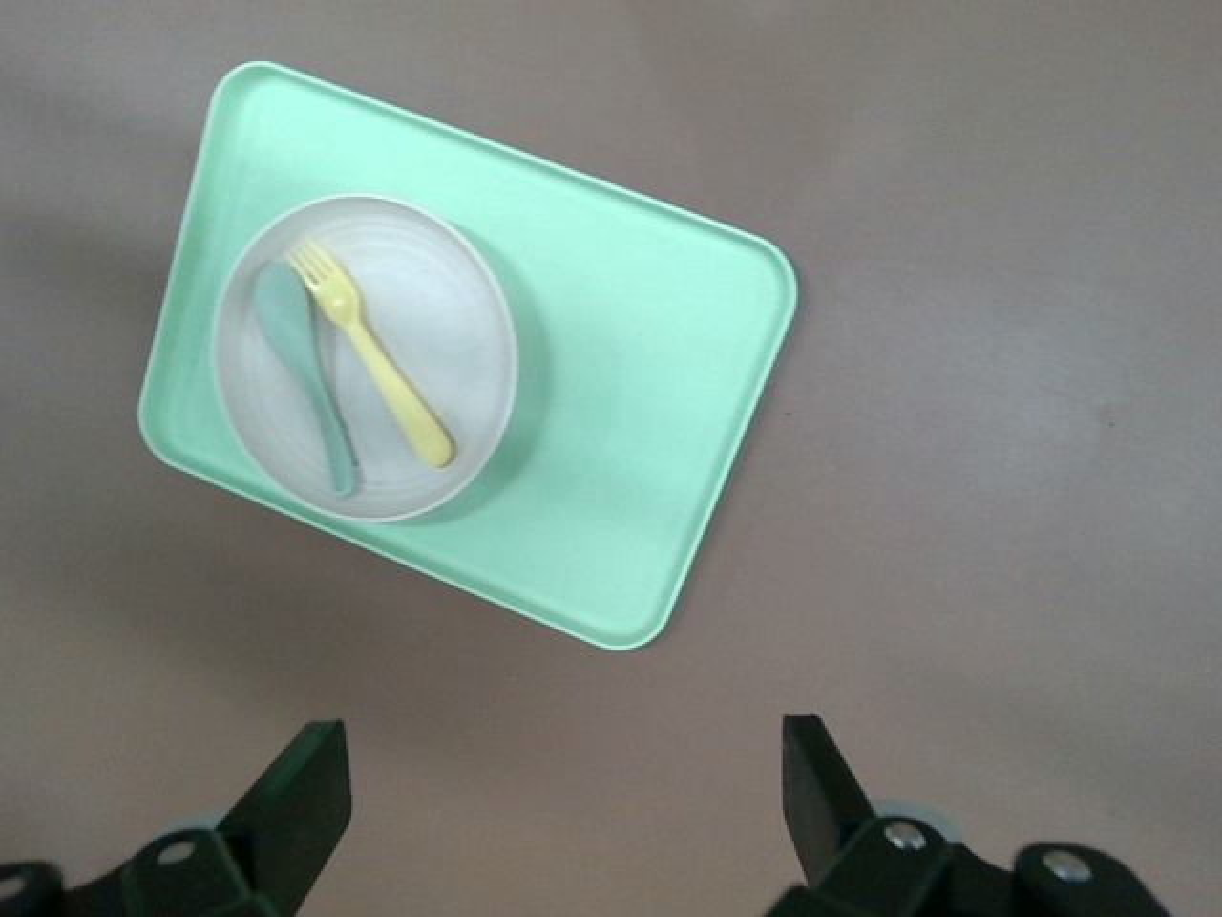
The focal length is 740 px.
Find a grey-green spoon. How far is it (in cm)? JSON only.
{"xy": [281, 300], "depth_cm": 44.8}
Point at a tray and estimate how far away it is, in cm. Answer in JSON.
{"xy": [652, 310], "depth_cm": 44.3}
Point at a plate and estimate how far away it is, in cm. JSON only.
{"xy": [434, 300], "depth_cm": 45.8}
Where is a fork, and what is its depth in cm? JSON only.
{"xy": [319, 272], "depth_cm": 45.8}
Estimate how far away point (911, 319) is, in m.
0.423
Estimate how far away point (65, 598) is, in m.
0.541
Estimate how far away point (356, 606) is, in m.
0.505
